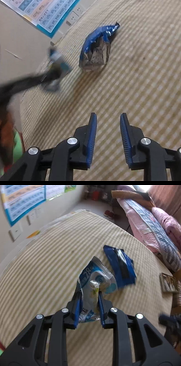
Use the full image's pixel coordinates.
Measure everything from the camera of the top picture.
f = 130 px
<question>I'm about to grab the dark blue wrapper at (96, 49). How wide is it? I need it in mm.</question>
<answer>48</answer>
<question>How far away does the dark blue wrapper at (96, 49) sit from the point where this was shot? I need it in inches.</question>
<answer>8.2</answer>
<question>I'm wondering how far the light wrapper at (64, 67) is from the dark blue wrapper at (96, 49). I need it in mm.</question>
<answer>64</answer>
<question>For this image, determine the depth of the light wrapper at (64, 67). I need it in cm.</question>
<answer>21.3</answer>
